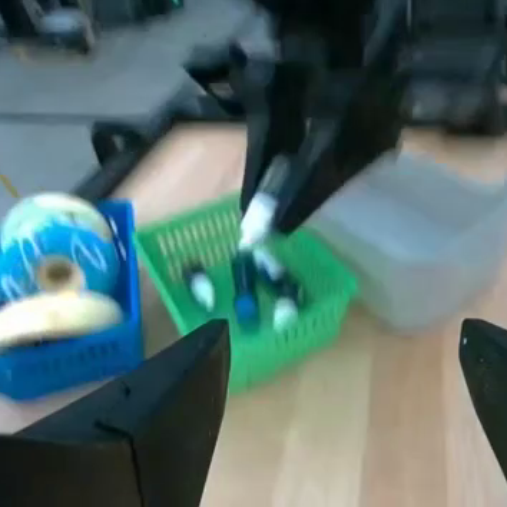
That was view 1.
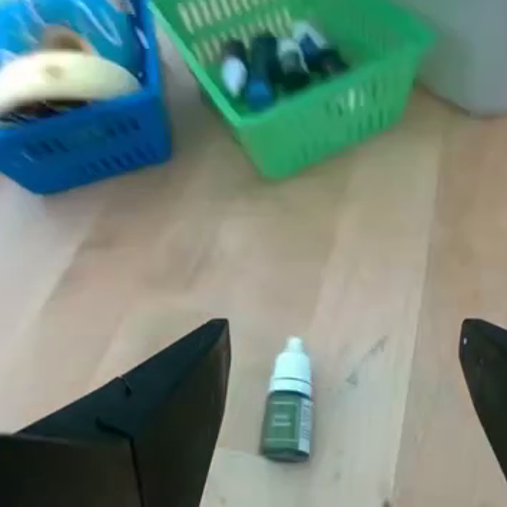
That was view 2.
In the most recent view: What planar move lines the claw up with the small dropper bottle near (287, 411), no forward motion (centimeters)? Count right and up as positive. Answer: -2, -6
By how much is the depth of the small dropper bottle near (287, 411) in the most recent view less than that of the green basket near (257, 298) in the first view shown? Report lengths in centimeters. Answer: 19
